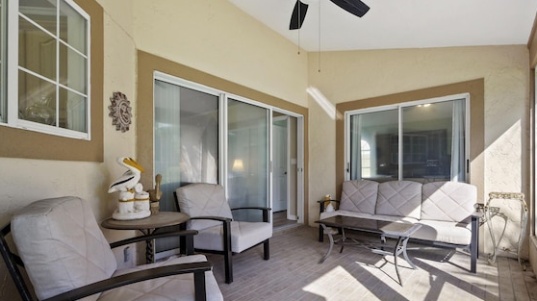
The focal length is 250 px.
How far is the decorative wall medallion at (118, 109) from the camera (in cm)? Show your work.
Endpoints: (118, 91), (122, 132)
True size ≈ 39.6 cm
Apparent size = √((122 − 118)² + (132 − 91)²) = 41 px
Depth = focal length × true size ÷ apparent size = 250 × 39.6 ÷ 41 = 241.5 cm
